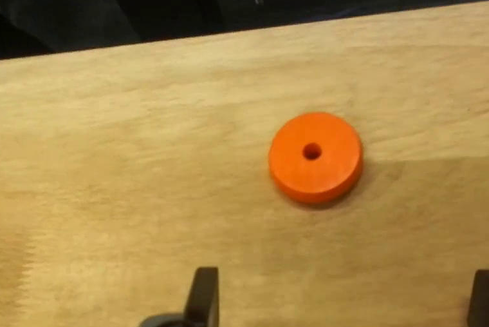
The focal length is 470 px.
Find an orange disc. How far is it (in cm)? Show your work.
Location: (316, 170)
Edges: (268, 159), (363, 159)
Span in pixels = 363 - 268 = 95 px
Physical span ≈ 3.7 cm
Depth = focal length * physical span / span in pixels = 470 * 3.7 / 95 = 18.3 cm
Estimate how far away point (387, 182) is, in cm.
18.7
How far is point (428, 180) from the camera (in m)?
0.18
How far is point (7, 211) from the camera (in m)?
0.22
